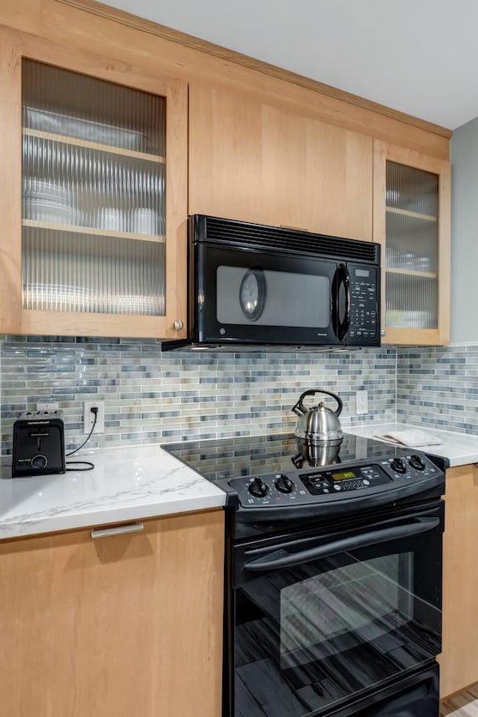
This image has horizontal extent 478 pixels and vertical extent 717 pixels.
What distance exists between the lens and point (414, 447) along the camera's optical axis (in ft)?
5.94

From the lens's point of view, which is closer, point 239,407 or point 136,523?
point 136,523

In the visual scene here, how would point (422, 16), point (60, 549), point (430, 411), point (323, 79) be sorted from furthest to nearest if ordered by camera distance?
point (430, 411) > point (323, 79) > point (422, 16) > point (60, 549)

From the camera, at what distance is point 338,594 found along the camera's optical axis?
1.37 m

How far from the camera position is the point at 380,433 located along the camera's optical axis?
6.91ft

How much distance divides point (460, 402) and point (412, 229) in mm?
847

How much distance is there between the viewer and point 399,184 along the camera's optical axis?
80.3 inches

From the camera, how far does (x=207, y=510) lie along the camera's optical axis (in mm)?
1211

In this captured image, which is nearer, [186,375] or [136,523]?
[136,523]

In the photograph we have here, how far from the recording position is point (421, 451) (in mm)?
1740

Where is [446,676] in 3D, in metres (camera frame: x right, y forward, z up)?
(0.78, 1.64, -1.19)

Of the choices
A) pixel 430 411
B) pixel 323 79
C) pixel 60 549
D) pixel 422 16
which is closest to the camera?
pixel 60 549

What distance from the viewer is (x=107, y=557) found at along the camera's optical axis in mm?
1092

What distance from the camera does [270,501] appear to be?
1259mm

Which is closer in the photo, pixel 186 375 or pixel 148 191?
pixel 148 191

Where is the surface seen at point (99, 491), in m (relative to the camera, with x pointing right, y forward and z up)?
(-0.38, 1.21, -0.36)

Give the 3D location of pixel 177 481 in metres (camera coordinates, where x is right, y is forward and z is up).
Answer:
(-0.18, 1.31, -0.36)

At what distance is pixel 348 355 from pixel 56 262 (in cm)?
147

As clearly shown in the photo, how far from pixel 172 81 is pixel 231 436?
1358 mm

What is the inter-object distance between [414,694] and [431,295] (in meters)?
1.62

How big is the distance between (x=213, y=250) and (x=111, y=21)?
776 mm

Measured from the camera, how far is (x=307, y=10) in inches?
57.6

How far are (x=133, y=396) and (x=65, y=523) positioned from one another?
0.79 m
